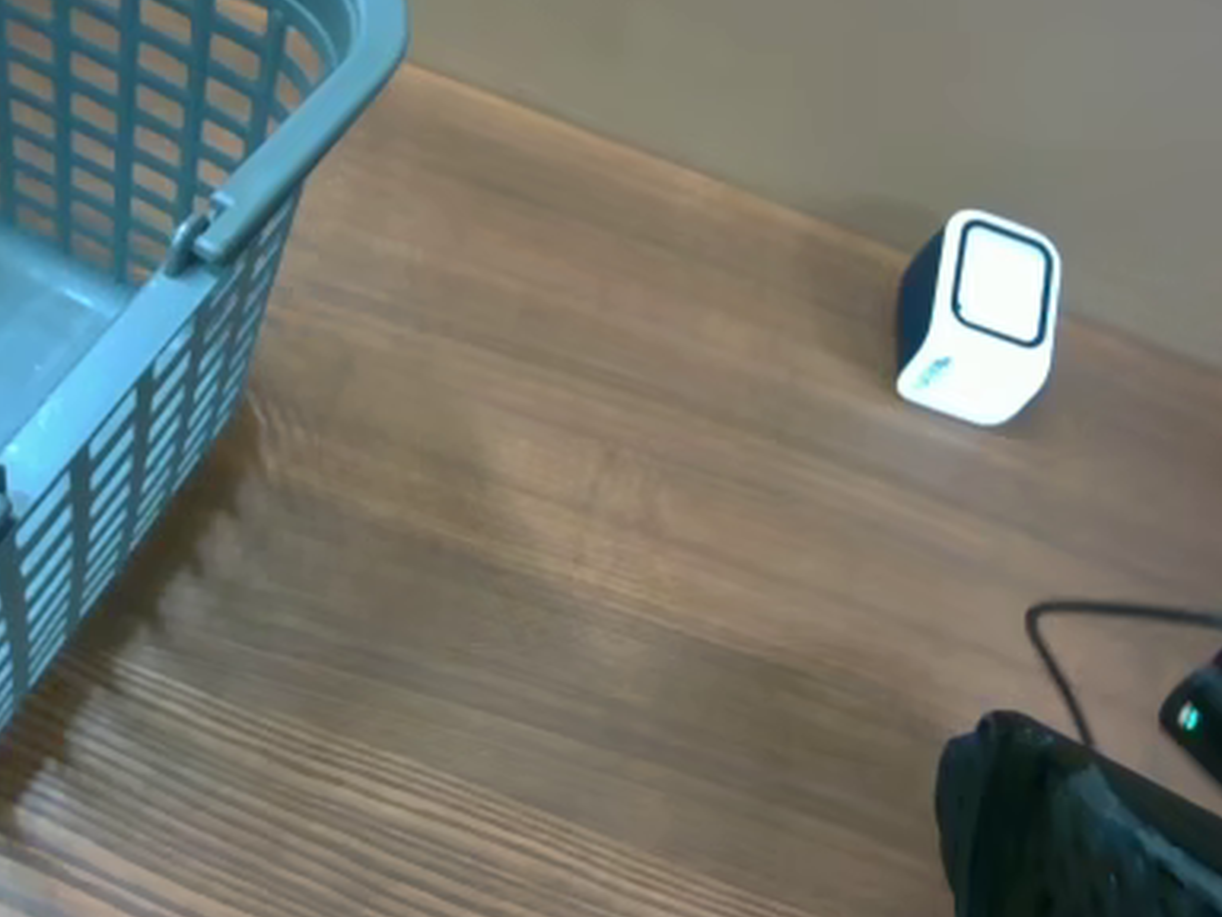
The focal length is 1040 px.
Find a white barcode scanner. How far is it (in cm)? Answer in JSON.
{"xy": [975, 307], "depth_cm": 69.6}
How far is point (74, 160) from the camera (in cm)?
53.7
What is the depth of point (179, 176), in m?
0.500
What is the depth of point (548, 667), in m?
0.553
